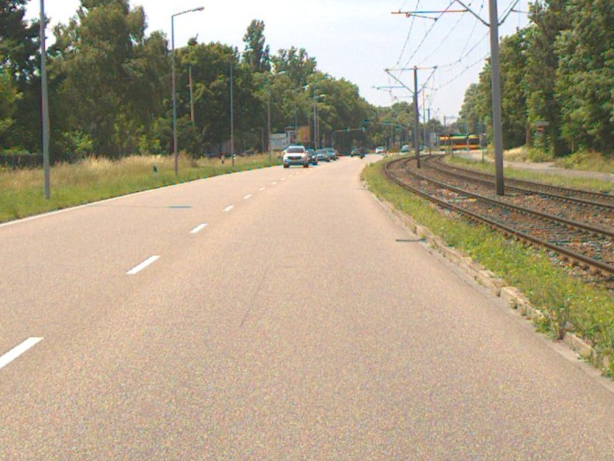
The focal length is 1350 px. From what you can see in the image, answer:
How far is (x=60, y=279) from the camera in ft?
55.5

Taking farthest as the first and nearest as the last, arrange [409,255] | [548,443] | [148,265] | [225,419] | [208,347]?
1. [409,255]
2. [148,265]
3. [208,347]
4. [225,419]
5. [548,443]

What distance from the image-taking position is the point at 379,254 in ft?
72.3

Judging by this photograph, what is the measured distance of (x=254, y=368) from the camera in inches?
388

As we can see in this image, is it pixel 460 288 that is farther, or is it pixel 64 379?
pixel 460 288

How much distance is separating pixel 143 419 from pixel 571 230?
64.1 ft

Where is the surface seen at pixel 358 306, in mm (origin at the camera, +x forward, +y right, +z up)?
(14147, 533, -750)

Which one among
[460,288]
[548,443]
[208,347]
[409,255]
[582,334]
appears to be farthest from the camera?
[409,255]

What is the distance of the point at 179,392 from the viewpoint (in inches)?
352

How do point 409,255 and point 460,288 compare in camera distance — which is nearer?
point 460,288

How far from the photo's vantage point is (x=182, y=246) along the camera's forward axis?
75.6 ft

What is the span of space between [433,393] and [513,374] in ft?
3.37

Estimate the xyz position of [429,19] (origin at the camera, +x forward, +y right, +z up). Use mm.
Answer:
(44691, 4097, 6697)

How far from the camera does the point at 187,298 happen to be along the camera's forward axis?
14.7 metres

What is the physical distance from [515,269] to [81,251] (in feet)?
27.6

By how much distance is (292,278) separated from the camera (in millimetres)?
17316

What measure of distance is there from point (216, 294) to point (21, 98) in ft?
206

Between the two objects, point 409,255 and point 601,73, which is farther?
point 601,73

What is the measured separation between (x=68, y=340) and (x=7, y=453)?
4.25 meters

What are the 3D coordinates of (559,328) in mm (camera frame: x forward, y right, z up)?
(11566, 2158, -795)

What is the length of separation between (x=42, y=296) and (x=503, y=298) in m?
5.11

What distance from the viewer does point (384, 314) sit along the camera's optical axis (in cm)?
1350

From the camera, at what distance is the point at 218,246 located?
23.2 meters
